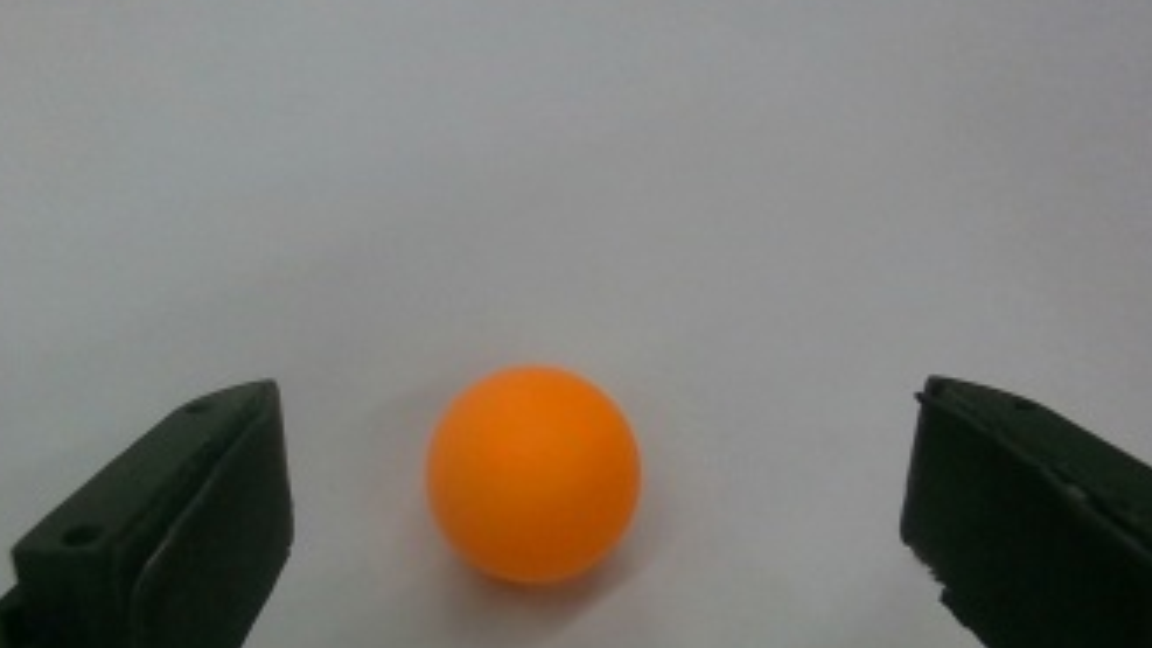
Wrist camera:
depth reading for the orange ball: 5 in
